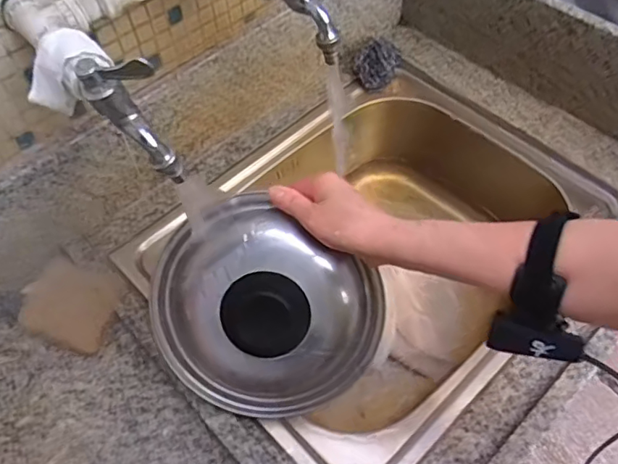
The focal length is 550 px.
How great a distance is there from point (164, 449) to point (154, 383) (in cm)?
7.8

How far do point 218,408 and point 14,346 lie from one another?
274 millimetres

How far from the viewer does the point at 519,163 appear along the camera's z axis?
800mm

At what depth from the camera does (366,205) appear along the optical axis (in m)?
0.479

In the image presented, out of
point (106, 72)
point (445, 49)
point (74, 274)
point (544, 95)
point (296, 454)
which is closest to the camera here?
point (106, 72)

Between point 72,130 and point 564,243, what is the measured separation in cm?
54.1

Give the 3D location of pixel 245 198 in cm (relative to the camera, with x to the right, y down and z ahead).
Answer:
(-6.2, -3.2, 53.5)

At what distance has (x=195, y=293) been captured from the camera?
0.539m

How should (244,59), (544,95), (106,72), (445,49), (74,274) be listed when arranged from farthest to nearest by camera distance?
(445,49)
(544,95)
(244,59)
(74,274)
(106,72)

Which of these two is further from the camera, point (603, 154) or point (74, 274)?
point (603, 154)

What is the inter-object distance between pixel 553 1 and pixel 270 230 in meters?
0.524

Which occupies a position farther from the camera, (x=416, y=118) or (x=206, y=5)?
(x=416, y=118)

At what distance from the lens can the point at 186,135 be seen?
0.763 metres

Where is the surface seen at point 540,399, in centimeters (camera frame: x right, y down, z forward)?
(25.2, 18.2, 58.8)

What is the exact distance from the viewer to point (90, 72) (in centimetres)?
39.7

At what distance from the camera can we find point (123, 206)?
758 mm

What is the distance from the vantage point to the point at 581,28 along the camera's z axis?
0.733m

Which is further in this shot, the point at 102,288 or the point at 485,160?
the point at 485,160

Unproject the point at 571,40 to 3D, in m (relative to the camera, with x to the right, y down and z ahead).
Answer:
(0.354, -0.256, 0.747)

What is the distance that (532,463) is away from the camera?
4.039 ft

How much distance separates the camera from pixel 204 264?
52.9 centimetres

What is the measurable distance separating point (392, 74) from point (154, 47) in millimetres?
389

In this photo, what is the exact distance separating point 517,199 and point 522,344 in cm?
46.1
